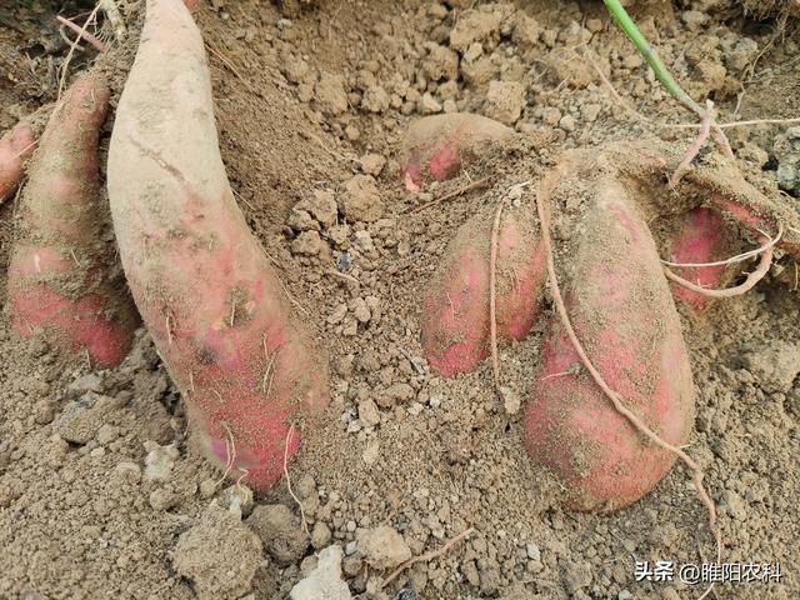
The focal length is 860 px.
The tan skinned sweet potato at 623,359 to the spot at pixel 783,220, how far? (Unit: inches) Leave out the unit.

4.2

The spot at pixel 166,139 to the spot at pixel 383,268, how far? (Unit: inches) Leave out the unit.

5.6

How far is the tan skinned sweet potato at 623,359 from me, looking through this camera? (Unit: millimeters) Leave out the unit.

403

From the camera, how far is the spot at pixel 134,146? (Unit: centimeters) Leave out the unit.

36.8

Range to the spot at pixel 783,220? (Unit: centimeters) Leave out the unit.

41.8

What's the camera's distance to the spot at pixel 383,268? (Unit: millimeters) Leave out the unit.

462

